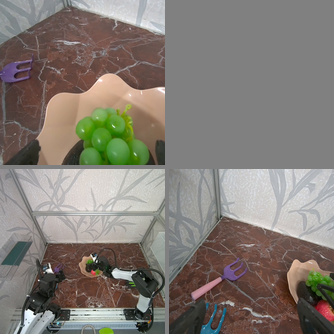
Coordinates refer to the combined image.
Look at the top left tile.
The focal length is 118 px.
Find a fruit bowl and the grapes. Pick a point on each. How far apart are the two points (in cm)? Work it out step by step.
Fruit bowl: at (159, 103), depth ≈ 17.9 cm
Grapes: at (113, 146), depth ≈ 9.4 cm
Offset in the image plane ≈ 8.3 cm
Depth offset = 17.9 - 9.4 = 8.5 cm
Distance = sqrt(offset in the image plane^2 + depth offset^2) = sqrt(8.3^2 + 8.5^2) = 11.9 cm
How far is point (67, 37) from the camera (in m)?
0.411
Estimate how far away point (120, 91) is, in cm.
20.3
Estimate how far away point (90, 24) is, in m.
0.442
